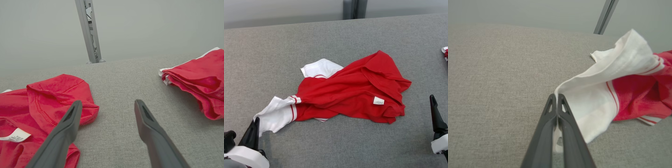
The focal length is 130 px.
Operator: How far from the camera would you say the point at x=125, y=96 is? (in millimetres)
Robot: 259 millimetres from the camera.
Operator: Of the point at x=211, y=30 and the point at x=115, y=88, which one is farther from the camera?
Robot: That would be the point at x=211, y=30.
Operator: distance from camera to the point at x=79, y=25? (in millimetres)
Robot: I'd say 621 millimetres.
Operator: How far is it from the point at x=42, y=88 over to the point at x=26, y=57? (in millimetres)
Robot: Straight line: 593 millimetres.
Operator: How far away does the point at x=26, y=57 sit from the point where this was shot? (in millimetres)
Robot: Around 689 millimetres.
